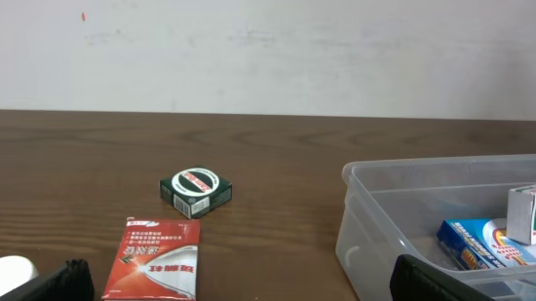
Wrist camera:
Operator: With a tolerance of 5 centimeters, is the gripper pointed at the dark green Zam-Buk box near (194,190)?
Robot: No
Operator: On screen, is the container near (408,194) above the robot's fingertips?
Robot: Yes
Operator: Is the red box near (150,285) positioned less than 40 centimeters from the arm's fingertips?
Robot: Yes
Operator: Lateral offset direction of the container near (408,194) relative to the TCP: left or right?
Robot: Right
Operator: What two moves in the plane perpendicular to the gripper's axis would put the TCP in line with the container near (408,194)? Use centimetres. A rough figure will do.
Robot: 17 centimeters right, then 10 centimeters down
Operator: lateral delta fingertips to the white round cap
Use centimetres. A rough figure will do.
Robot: 12 centimeters left
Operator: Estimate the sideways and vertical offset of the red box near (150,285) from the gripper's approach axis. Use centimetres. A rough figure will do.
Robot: 7 centimeters left, then 13 centimeters down
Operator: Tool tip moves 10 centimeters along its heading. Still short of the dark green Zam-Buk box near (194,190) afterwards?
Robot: Yes
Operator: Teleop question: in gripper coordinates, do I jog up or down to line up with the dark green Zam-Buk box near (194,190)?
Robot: Down
